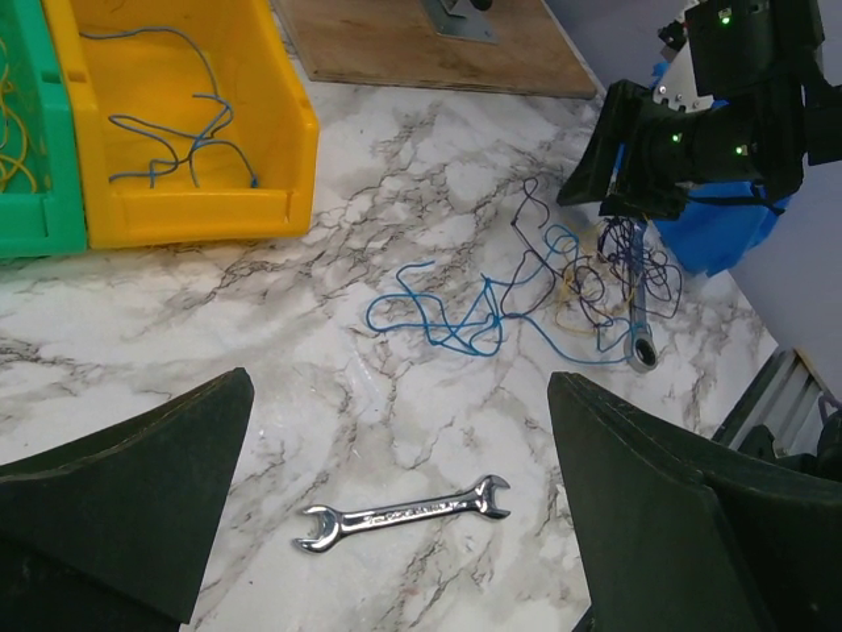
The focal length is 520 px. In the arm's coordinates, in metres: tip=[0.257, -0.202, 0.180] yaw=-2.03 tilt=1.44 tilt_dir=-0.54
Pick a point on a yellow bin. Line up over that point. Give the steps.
Yellow bin: pixel (148, 75)
Where the gripper would land: (255, 498)
Error right in the picture ≈ -0.119 m
Error up in the picture ≈ 0.254 m
Picture right, in the arm's axes = (cos(yaw), sin(yaw)) = (cos(-2.03), sin(-2.03)) = (-0.443, -0.896)
Picture up, in the arm's axes = (-sin(yaw), cos(yaw)) = (0.896, -0.443)
Move = error right × picture right + error up × picture up = -0.119 × (-0.443, -0.896) + 0.254 × (0.896, -0.443) = (0.280, -0.006) m
New position = tip + move = (0.257, -0.202) + (0.280, -0.006) = (0.537, -0.208) m
Distance to move = √(0.280² + (-0.006)²) = 0.280 m
Lined up before moving (within 0.02 m)? 0.280 ≥ 0.02, so no
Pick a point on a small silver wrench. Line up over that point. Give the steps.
Small silver wrench: pixel (337, 526)
Where the gripper would land: (255, 498)
Error right in the picture ≈ 0.046 m
Error up in the picture ≈ -0.011 m
Picture right, in the arm's axes = (cos(yaw), sin(yaw)) = (cos(-2.03), sin(-2.03)) = (-0.443, -0.896)
Picture up, in the arm's axes = (-sin(yaw), cos(yaw)) = (0.896, -0.443)
Move = error right × picture right + error up × picture up = 0.046 × (-0.443, -0.896) + (-0.011) × (0.896, -0.443) = (-0.030, -0.036) m
New position = tip + move = (0.257, -0.202) + (-0.030, -0.036) = (0.227, -0.238) m
Distance to move = √((-0.030)² + (-0.036)²) = 0.047 m
Lined up before moving (within 0.02 m)? 0.047 ≥ 0.02, so no
